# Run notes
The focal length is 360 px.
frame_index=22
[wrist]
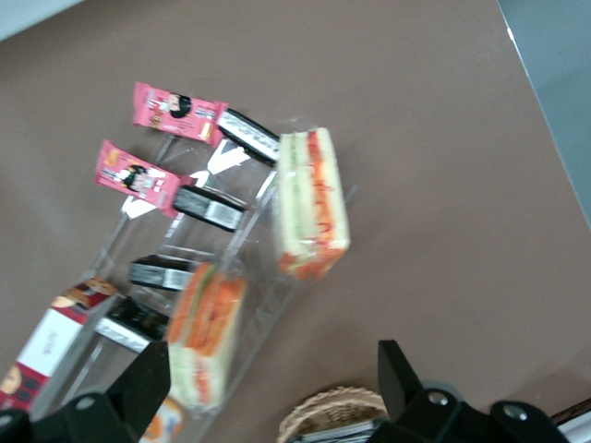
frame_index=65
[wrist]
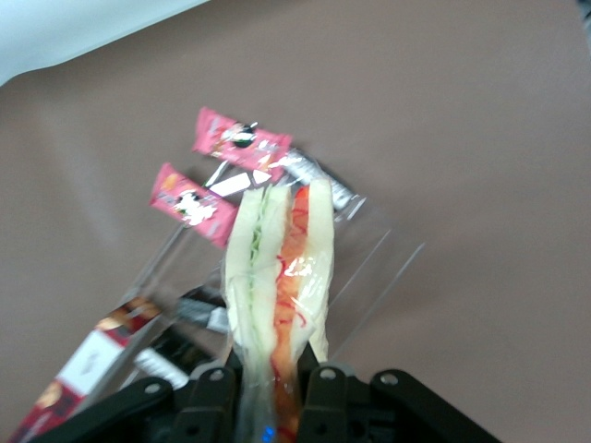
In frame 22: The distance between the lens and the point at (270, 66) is 505 millimeters.
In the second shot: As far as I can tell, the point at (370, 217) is 491 millimeters from the camera.
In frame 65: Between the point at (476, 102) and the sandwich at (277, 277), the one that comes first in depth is the sandwich at (277, 277).
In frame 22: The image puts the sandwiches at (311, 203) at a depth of 293 millimeters.
